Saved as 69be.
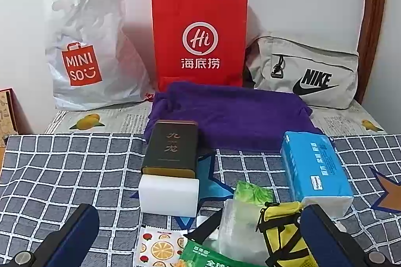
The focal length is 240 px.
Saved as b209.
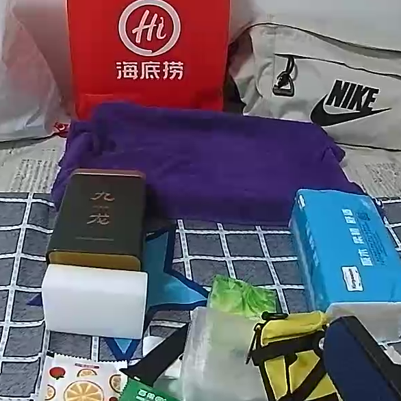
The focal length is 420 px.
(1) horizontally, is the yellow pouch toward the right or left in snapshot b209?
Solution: right
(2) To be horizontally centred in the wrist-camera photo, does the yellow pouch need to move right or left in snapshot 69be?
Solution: left
